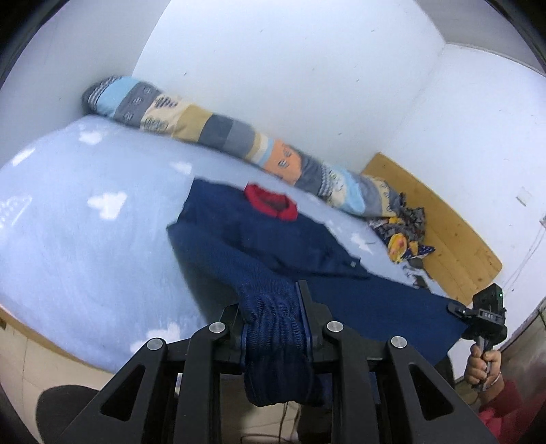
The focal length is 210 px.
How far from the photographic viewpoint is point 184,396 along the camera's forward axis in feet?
0.137

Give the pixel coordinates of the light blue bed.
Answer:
(85, 232)

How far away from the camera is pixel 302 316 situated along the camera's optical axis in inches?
3.29

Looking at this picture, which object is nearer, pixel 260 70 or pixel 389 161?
pixel 260 70

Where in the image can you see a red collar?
[271,202]

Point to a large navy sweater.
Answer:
(273, 246)

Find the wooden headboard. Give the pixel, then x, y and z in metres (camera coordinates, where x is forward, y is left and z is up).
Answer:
[443, 239], at (0.939, -0.975, -0.039)

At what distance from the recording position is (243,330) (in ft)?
0.252

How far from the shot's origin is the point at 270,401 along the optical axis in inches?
2.53

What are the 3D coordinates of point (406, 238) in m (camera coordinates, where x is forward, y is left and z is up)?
(0.955, -0.685, -0.028)

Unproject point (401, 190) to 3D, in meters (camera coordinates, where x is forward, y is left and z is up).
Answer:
(1.267, -0.877, 0.299)

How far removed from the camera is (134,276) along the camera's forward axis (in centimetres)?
25.2

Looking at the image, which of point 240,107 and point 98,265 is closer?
point 98,265

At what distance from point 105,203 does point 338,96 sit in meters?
1.424

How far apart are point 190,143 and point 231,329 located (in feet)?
2.822

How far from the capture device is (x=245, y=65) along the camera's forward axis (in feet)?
3.064

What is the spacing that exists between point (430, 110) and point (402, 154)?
0.493 m

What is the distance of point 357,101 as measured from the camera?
119.8 cm

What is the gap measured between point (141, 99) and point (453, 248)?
5.491 feet

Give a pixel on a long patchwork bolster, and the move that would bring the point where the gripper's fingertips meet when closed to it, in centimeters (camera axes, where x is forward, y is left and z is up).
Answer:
(221,136), offset (63.0, 21.6, 41.8)

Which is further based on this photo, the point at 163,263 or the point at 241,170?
the point at 241,170

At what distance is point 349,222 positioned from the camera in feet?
3.131
